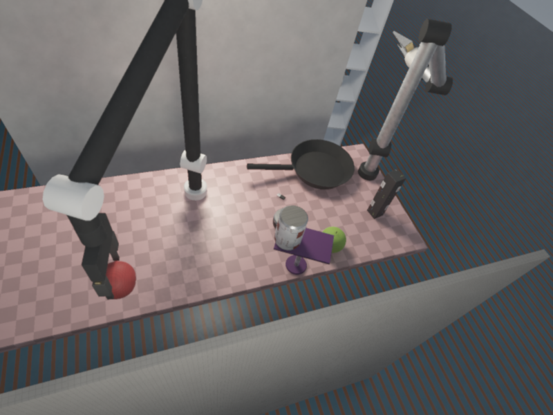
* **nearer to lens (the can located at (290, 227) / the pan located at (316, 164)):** The can
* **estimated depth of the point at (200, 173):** 1.13 meters
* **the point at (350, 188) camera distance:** 1.33 meters
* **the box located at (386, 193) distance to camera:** 1.16 meters
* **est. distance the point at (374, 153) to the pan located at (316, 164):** 0.22 meters
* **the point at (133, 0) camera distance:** 1.10 meters
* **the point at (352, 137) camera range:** 2.87 meters
